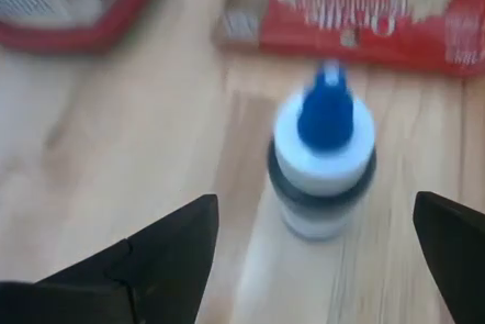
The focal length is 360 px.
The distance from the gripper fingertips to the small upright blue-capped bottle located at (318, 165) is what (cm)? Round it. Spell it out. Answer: Two centimetres.
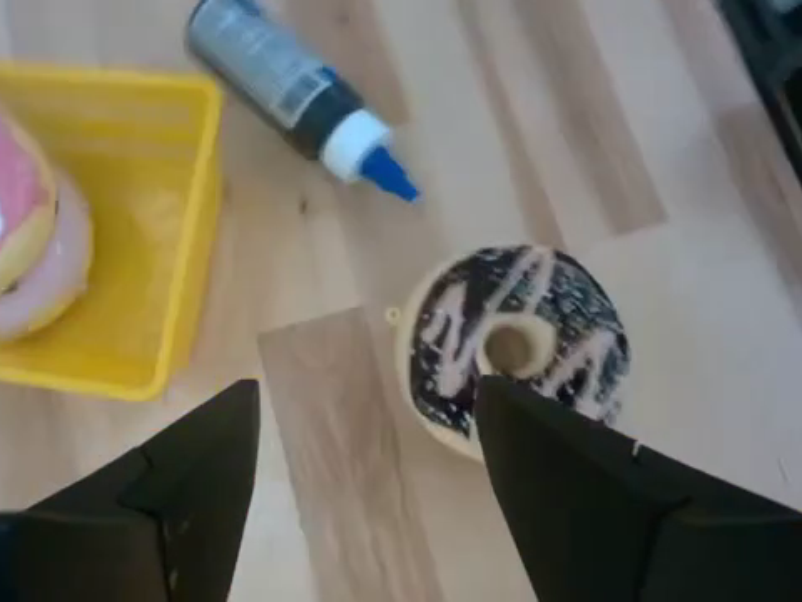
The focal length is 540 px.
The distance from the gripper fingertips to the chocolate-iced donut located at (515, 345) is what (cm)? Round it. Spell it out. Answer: Eleven centimetres.
